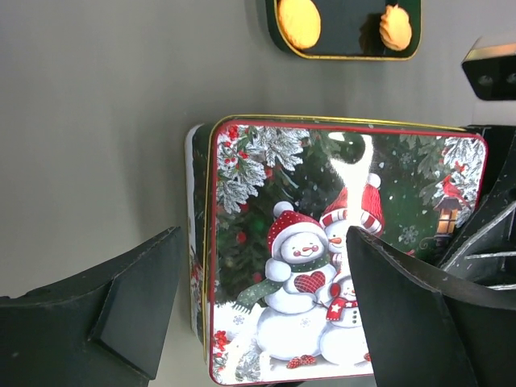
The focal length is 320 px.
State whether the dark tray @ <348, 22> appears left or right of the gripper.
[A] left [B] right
[B]
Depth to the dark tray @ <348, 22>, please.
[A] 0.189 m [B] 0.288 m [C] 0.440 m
[B]
